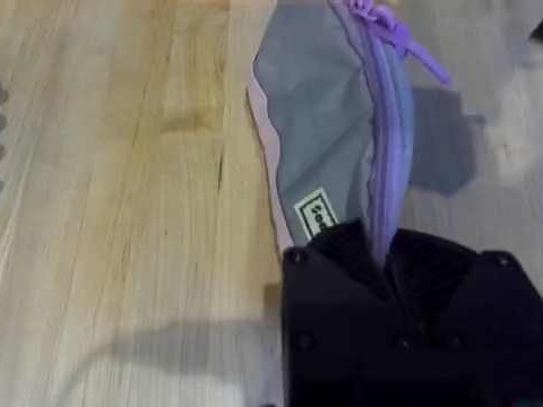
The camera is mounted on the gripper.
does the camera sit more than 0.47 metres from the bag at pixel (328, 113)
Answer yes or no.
no
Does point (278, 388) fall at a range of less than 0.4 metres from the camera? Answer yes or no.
yes
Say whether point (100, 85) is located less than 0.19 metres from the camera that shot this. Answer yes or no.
no
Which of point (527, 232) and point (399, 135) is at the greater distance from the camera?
point (527, 232)
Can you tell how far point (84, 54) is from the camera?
0.339 metres from the camera.
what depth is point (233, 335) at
The camera is 0.256 metres from point (233, 335).
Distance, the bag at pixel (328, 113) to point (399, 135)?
The distance is about 0.042 metres.
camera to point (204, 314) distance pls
It's about 0.260 metres away.
